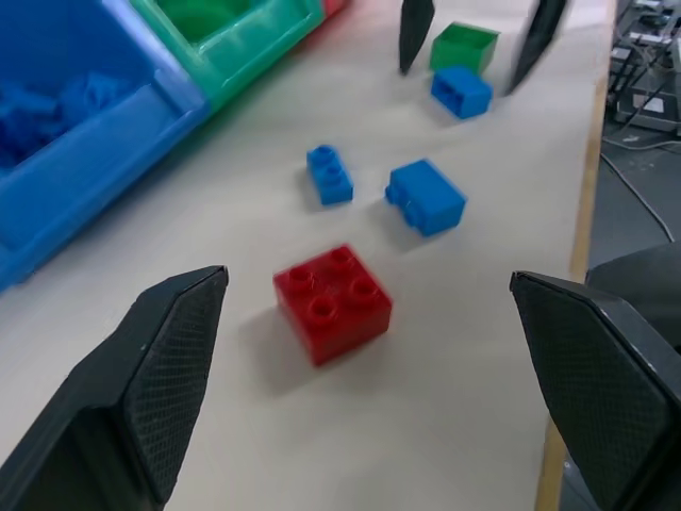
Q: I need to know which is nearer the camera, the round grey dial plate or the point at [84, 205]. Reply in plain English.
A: I don't see the round grey dial plate anywhere in the frame.
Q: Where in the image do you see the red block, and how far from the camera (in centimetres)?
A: [331, 300], 14.0 centimetres
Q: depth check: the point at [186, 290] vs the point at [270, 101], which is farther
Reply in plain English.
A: The point at [270, 101] is deeper.
